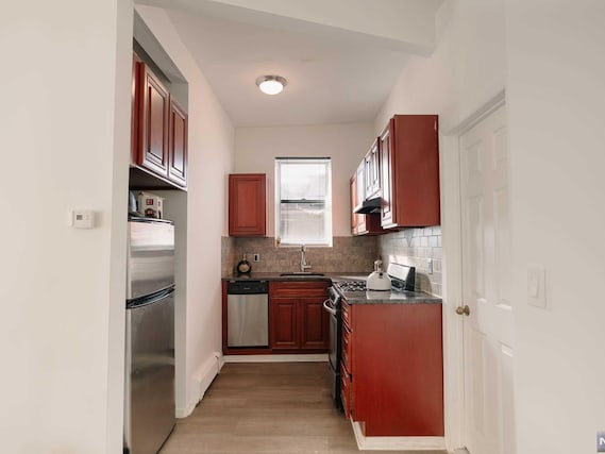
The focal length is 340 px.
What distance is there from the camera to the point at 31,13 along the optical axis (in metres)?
1.58

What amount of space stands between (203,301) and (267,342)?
1148 mm

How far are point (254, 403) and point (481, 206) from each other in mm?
2426

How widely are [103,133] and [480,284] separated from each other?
2132 mm

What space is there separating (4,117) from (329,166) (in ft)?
12.2

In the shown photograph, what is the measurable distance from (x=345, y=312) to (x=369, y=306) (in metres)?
0.41

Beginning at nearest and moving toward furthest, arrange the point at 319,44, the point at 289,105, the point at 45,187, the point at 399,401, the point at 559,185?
the point at 559,185 < the point at 45,187 < the point at 399,401 < the point at 319,44 < the point at 289,105

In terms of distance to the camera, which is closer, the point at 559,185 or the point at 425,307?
the point at 559,185

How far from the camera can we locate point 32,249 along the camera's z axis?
1.52m

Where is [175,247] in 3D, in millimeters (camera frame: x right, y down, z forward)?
(-1052, 168, 2815)

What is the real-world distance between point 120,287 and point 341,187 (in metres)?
3.52

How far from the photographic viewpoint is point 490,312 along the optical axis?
1820mm

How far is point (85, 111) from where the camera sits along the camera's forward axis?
1.57m

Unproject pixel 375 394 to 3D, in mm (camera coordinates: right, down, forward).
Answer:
(493, 1126, 2252)

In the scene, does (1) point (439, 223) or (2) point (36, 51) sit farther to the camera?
(1) point (439, 223)

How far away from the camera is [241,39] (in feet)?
8.95

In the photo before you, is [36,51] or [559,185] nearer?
[559,185]

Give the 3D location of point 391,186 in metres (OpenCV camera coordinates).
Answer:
(0.62, -0.28, 2.34)

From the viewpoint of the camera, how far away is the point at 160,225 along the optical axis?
2.23 m

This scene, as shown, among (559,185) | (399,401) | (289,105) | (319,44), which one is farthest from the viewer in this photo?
(289,105)

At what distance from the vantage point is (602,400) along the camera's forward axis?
1.01 meters

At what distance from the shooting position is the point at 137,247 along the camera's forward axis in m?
1.94

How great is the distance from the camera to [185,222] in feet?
9.26
